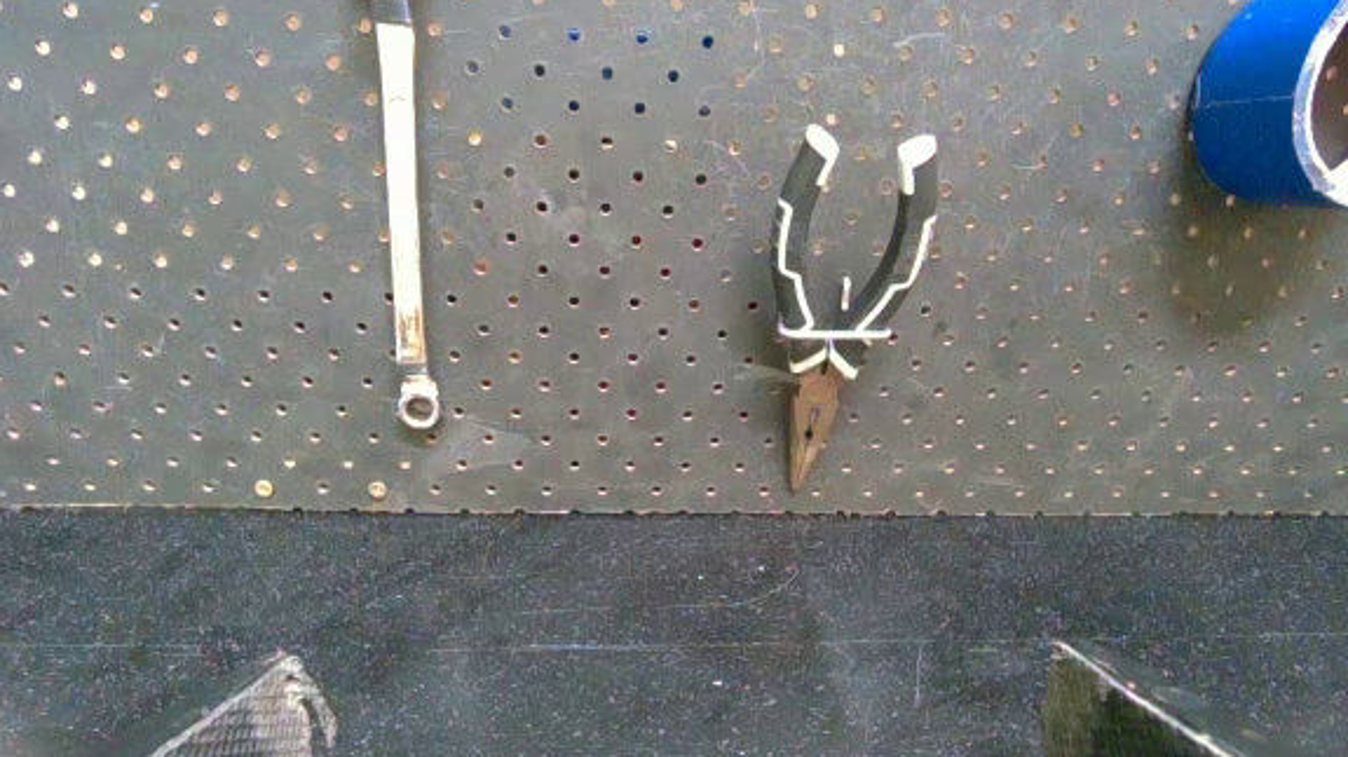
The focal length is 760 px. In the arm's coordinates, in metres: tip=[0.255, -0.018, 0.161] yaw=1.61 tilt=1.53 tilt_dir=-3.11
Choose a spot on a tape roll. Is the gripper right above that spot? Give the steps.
Tape roll: at (1306, 104)
Where the gripper would land: below the image
Error right in the image ≈ 0.212 m
Error up in the image ≈ 0.232 m
Image right, in the arm's axes = (cos(yaw), sin(yaw)) = (cos(1.61), sin(1.61)) = (-0.039, 0.999)
Image up, in the arm's axes = (-sin(yaw), cos(yaw)) = (-0.999, -0.039)
Move = error right × image right + error up × image up = 0.212 × (-0.039, 0.999) + 0.232 × (-0.999, -0.039) = (-0.240, 0.203) m
New position = tip + move = (0.255, -0.018) + (-0.240, 0.203) = (0.015, 0.185) m
Length of the move = √((-0.240)² + 0.203²) = 0.314 m
Lined up (within 0.02 m)? 0.314 ≥ 0.02, so no
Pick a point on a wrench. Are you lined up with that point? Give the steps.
Wrench: at (416, 362)
Where the gripper would land: below the image
Error right in the image ≈ -0.109 m
Error up in the image ≈ 0.213 m
Image right, in the arm's axes = (cos(yaw), sin(yaw)) = (cos(1.61), sin(1.61)) = (-0.039, 0.999)
Image up, in the arm's axes = (-sin(yaw), cos(yaw)) = (-0.999, -0.039)
Move = error right × image right + error up × image up = -0.109 × (-0.039, 0.999) + 0.213 × (-0.999, -0.039) = (-0.209, -0.117) m
New position = tip + move = (0.255, -0.018) + (-0.209, -0.117) = (0.046, -0.135) m
Length of the move = √((-0.209)² + (-0.117)²) = 0.240 m
Lined up (within 0.02 m)? 0.240 ≥ 0.02, so no
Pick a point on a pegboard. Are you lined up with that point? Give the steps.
Pegboard: at (1149, 357)
Where the gripper would land: below the image
Error right in the image ≈ 0.219 m
Error up in the image ≈ 0.266 m
Image right, in the arm's axes = (cos(yaw), sin(yaw)) = (cos(1.61), sin(1.61)) = (-0.039, 0.999)
Image up, in the arm's axes = (-sin(yaw), cos(yaw)) = (-0.999, -0.039)
Move = error right × image right + error up × image up = 0.219 × (-0.039, 0.999) + 0.266 × (-0.999, -0.039) = (-0.274, 0.208) m
New position = tip + move = (0.255, -0.018) + (-0.274, 0.208) = (-0.019, 0.190) m
Length of the move = √((-0.274)² + 0.208²) = 0.344 m
Lined up (within 0.02 m)? 0.344 ≥ 0.02, so no
